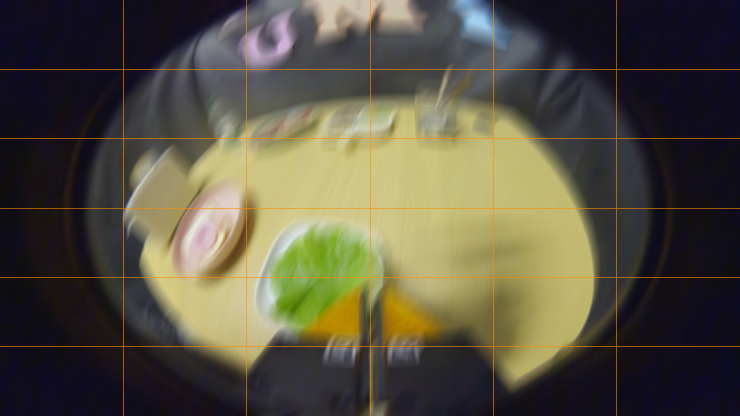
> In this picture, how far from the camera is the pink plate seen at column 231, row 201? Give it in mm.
283 mm.
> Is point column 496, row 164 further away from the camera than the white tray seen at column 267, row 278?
Yes.
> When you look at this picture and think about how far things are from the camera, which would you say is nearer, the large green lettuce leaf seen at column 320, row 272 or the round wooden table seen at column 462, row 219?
The large green lettuce leaf.
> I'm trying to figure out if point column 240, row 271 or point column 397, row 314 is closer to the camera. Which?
Point column 397, row 314.
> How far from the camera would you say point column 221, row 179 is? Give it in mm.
372 mm.
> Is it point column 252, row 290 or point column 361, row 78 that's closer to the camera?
Point column 252, row 290.
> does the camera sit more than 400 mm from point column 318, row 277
No.
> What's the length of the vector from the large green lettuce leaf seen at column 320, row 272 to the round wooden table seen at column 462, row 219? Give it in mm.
177 mm.
